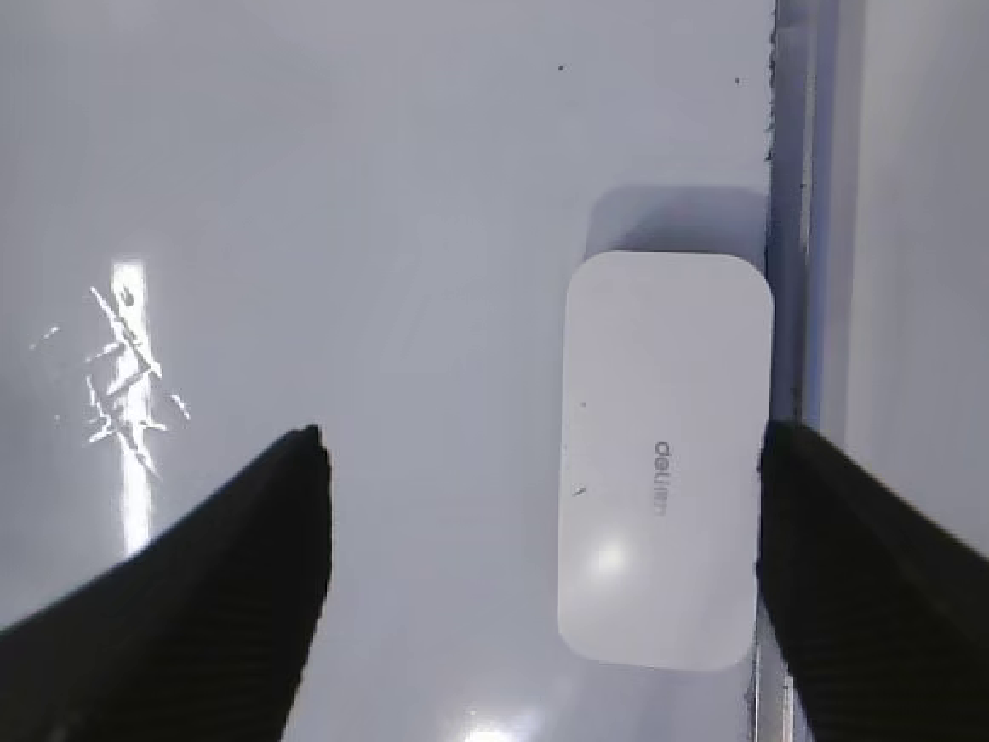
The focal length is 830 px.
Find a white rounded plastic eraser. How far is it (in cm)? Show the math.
Pixel: (668, 337)
Endpoints: (653, 666), (671, 255)
Span in pixels = sqrt((671 - 653)^2 + (666 - 255)^2) = 411 px
Real span ≈ 13.0 cm
Depth = focal length * real span / span in pixels = 830 * 13.0 / 411 = 26.3 cm
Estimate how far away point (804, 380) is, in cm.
27.1
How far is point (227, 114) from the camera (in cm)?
28.1
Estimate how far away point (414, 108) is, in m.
0.27
